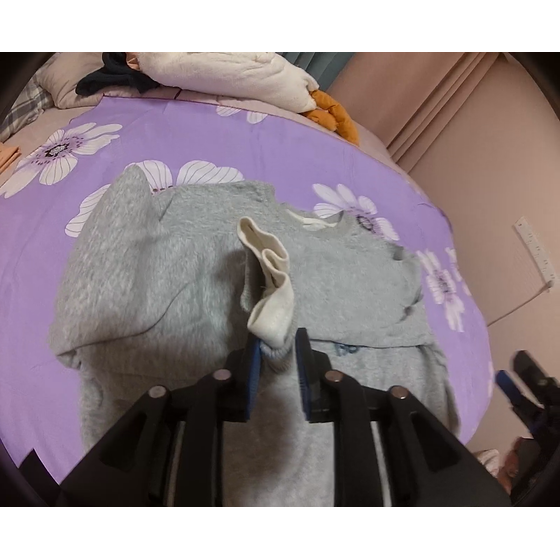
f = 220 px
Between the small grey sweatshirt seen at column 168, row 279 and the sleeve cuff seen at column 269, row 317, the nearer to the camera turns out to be the sleeve cuff.
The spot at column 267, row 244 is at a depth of ten centimetres.
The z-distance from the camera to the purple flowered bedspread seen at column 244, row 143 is thirty-six centimetres.
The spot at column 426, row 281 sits thirty-nine centimetres from the camera.
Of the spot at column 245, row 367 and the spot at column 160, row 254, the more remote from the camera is the spot at column 160, row 254.
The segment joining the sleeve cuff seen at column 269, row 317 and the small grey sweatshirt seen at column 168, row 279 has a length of eight centimetres.
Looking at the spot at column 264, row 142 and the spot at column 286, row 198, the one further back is the spot at column 264, row 142.
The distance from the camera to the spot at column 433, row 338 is twenty-five centimetres.
